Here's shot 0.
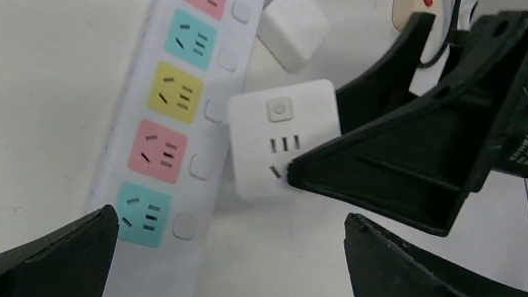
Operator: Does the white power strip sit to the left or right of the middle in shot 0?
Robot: left
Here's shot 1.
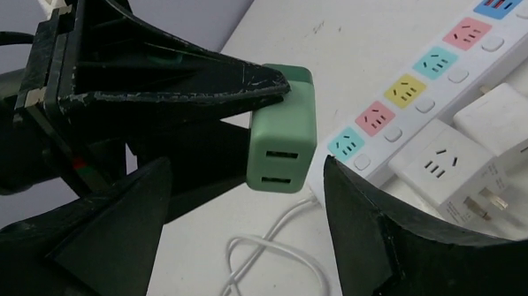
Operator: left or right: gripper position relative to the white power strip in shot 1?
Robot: left
